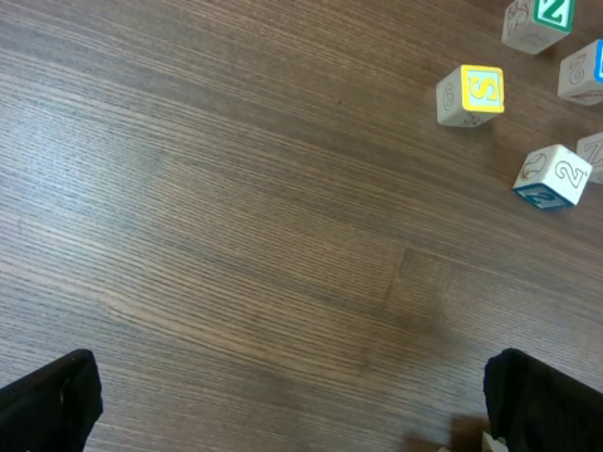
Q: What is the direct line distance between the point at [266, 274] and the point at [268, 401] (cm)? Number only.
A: 7.5
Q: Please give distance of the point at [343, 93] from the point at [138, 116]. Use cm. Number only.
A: 13.0
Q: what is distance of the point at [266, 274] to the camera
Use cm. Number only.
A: 24.9
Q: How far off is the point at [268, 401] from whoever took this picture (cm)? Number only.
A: 24.2
